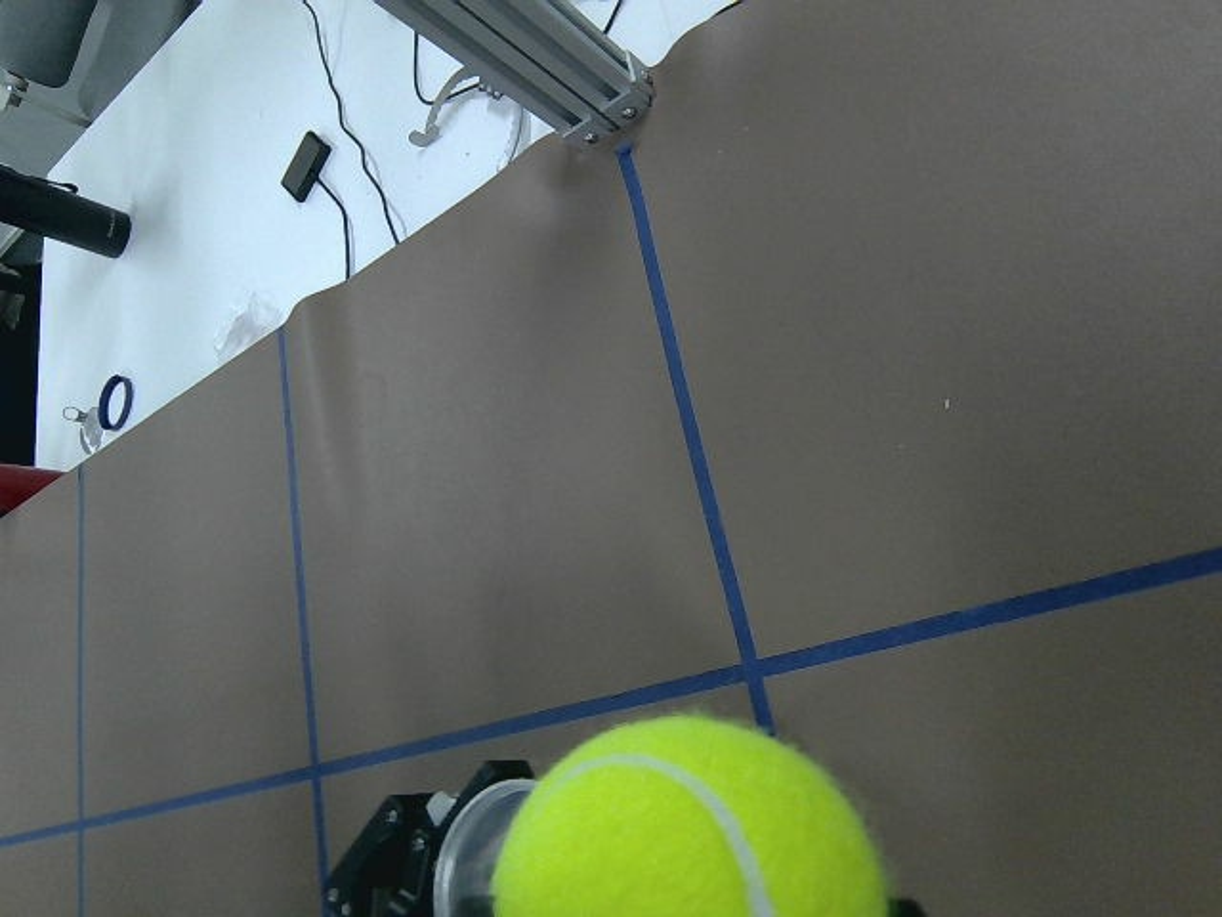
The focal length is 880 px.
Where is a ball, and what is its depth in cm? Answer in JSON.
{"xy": [673, 816], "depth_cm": 16.3}
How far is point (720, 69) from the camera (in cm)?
57.6
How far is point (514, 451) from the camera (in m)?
0.64
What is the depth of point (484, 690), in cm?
62.4
